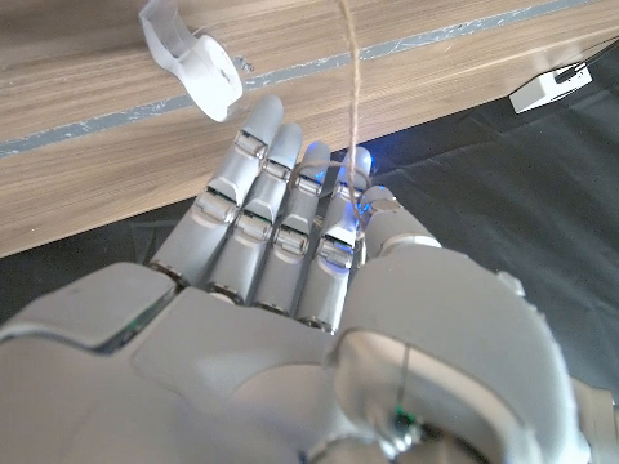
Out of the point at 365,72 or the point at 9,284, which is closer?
the point at 365,72

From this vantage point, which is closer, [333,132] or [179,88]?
[179,88]

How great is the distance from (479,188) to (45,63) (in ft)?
2.381

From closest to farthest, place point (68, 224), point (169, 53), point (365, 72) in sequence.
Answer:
point (169, 53) < point (365, 72) < point (68, 224)

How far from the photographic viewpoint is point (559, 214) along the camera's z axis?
0.693 m

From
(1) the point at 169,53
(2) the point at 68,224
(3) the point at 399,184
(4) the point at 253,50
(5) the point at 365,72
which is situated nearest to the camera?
(1) the point at 169,53

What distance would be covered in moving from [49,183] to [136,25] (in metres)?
0.217

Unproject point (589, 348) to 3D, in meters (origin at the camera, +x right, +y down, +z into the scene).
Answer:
(0.566, 0.221, 0.625)

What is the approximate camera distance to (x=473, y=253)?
61.1cm

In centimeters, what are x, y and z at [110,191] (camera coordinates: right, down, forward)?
(-26.6, -5.0, 36.3)

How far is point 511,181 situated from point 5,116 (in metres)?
0.838

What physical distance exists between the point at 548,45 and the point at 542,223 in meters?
0.326

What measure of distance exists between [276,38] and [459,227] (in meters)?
0.523

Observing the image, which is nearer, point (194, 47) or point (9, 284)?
point (194, 47)

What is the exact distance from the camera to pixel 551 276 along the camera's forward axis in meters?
0.642

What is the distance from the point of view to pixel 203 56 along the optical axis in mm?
187

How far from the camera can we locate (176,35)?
178mm

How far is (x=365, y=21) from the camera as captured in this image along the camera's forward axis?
276 mm

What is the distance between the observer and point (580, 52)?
2.161 feet

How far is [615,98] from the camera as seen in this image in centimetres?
78.1

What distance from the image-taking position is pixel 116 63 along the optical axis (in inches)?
7.88

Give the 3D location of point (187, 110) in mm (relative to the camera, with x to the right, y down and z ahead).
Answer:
(-122, -112, 281)

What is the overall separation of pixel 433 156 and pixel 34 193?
68.8 cm
